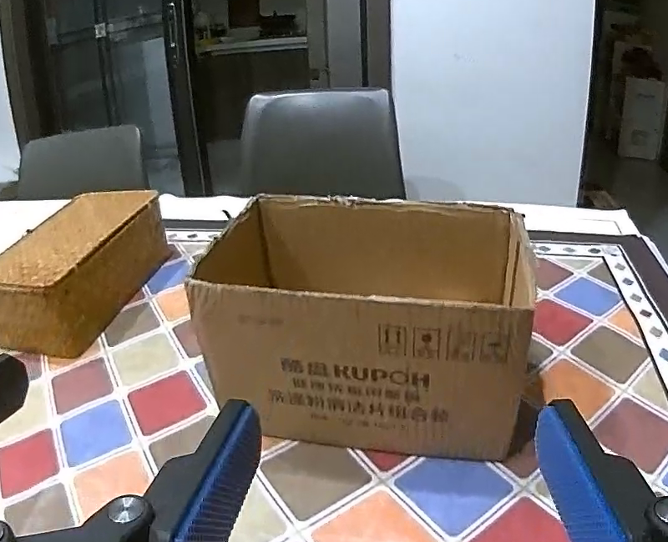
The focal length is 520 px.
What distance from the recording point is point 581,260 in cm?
62.0

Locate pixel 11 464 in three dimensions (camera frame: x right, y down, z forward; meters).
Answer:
(-0.305, 0.176, 0.385)

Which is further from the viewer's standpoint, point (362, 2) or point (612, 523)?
point (362, 2)

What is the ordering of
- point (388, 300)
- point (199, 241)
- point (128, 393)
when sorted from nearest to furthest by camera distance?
point (388, 300), point (128, 393), point (199, 241)

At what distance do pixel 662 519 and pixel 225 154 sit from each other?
362.5 cm

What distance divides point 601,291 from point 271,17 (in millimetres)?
3695

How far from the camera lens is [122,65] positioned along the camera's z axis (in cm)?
174.4

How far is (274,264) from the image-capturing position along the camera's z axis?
0.492 m

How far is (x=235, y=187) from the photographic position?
3.018m

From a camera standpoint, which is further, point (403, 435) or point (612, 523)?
point (403, 435)

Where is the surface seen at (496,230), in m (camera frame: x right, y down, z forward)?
(0.136, -0.034, 0.417)

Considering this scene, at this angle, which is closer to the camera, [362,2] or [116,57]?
[362,2]

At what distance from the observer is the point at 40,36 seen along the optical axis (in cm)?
172.4

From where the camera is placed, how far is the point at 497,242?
0.423 metres

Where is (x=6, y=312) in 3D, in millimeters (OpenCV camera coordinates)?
(-380, 47, 506)

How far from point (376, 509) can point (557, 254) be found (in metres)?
0.445

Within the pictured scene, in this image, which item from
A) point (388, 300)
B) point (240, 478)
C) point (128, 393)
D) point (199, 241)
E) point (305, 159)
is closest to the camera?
point (240, 478)

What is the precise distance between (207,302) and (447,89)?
1285mm

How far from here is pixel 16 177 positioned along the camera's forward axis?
1910 millimetres

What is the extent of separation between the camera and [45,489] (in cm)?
36.2

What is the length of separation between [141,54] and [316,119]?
37.69 inches

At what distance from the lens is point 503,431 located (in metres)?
0.343

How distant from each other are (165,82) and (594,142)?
2.959 metres
